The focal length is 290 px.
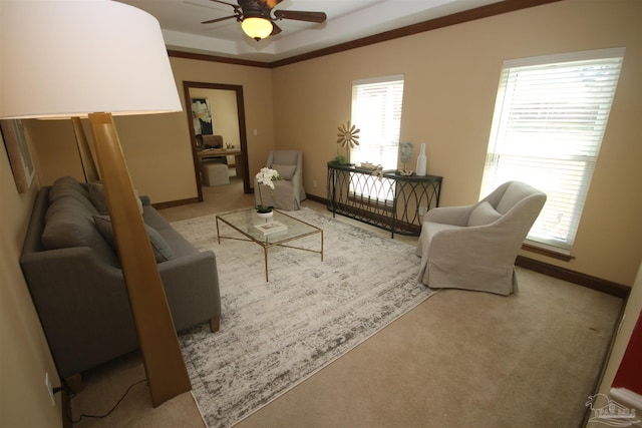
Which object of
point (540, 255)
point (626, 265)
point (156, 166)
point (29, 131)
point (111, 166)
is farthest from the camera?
point (156, 166)

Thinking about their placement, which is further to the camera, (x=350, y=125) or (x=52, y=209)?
(x=350, y=125)

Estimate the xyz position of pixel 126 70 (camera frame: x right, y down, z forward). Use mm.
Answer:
(-595, -440, 891)

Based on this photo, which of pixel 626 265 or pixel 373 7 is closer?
pixel 626 265

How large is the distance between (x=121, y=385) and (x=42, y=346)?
48 cm

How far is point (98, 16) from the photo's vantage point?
2.70 ft

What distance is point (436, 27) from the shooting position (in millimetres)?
3127

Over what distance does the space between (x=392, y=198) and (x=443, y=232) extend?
1.65 metres

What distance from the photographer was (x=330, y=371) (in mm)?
1729

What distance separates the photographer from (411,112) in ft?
11.7

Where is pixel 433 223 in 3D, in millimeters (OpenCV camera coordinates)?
(1148, 92, 2955)

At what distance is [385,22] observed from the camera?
3.23 metres

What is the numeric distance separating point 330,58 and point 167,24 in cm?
225

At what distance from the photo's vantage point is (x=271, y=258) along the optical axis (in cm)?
311

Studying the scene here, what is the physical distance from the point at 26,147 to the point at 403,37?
385 cm

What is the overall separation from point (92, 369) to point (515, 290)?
3157mm

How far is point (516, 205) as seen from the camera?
7.28 feet

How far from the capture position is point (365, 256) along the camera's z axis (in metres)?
3.16

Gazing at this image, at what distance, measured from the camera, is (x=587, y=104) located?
237cm

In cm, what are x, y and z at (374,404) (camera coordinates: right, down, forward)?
(28, 101, 154)

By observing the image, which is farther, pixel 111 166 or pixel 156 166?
pixel 156 166

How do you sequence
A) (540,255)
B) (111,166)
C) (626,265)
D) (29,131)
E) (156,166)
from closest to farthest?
(111,166), (626,265), (540,255), (29,131), (156,166)

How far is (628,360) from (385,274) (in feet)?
6.59
